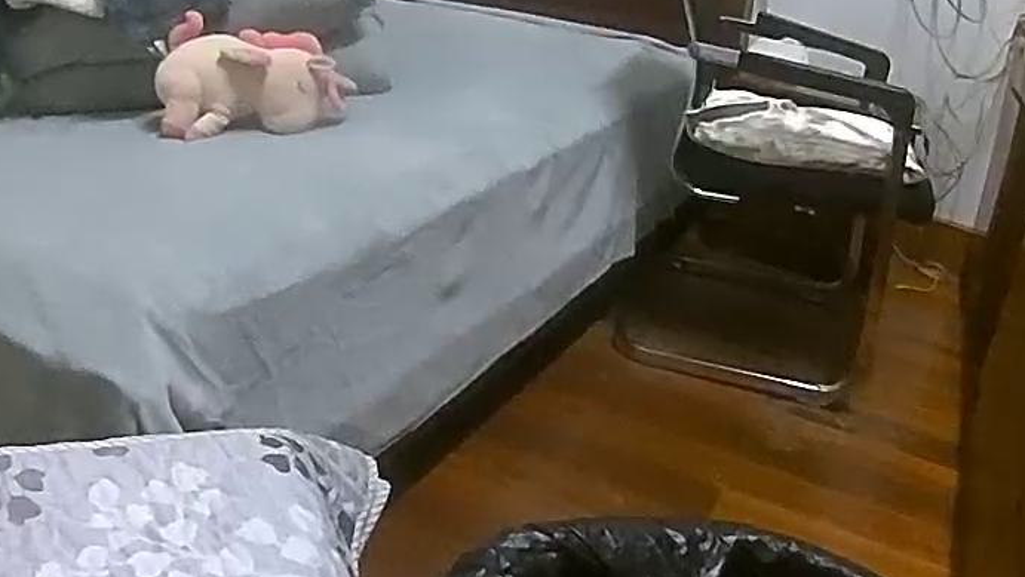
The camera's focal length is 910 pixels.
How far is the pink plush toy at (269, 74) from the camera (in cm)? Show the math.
Real size ≈ 29.0 cm
Edges: (156, 74), (341, 74)
Size in pixels = 341 - 156 = 185 px
Distance = focal length * real size / size in pixels = 910 * 29.0 / 185 = 142.6 cm
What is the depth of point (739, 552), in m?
0.497
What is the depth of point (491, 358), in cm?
137.7
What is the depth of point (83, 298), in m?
0.854
